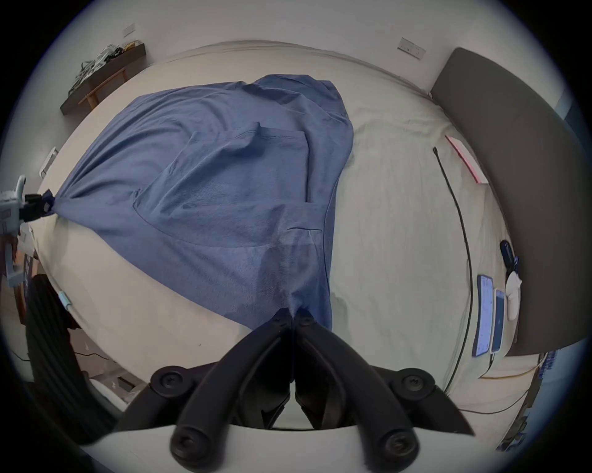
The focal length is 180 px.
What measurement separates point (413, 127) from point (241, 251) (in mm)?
537

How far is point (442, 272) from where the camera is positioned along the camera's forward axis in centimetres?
20.3

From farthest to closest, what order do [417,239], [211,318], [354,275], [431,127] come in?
[431,127]
[417,239]
[354,275]
[211,318]

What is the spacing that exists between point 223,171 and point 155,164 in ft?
0.41

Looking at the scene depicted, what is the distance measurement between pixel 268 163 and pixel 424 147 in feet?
1.32

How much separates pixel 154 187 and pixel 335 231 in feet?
0.79

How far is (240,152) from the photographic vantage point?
0.20 meters

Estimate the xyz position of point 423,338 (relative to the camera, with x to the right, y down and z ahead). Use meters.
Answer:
(0.171, 0.137, 0.166)

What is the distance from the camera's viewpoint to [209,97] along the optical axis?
10.63 inches

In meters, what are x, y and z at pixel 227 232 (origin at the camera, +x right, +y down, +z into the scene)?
(-0.066, -0.004, 0.160)

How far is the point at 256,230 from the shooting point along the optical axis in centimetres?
16.2

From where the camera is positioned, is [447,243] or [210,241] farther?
[447,243]

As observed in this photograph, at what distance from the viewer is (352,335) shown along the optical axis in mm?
164

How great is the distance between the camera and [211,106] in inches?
10.00

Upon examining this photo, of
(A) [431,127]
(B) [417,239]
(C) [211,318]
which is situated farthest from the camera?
(A) [431,127]

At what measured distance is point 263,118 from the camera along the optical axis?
24.1cm

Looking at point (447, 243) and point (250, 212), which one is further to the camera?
point (447, 243)

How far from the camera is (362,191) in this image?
0.23 m

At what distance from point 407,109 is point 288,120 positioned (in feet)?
1.60

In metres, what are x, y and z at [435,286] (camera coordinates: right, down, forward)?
(0.201, 0.072, 0.194)

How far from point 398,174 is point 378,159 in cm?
4.3

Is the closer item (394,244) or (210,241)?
(210,241)

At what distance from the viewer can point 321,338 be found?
0.235 feet
